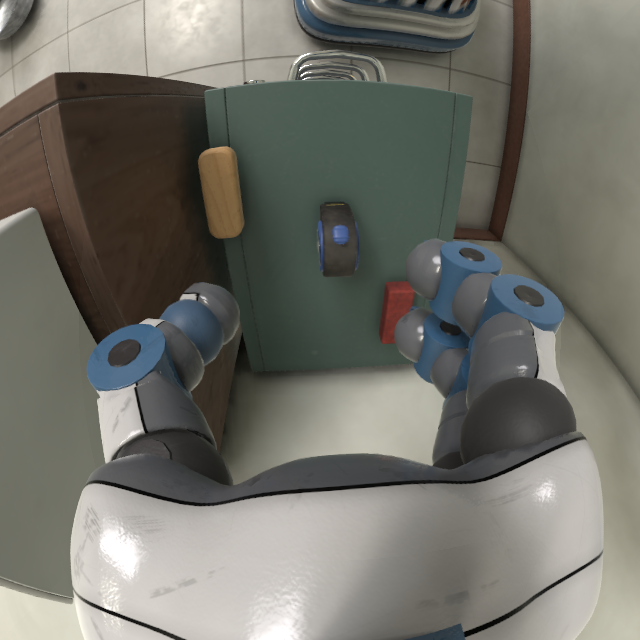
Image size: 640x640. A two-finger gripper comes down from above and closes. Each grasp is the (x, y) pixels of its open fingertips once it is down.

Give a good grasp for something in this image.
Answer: [[307, 241], [366, 240]]

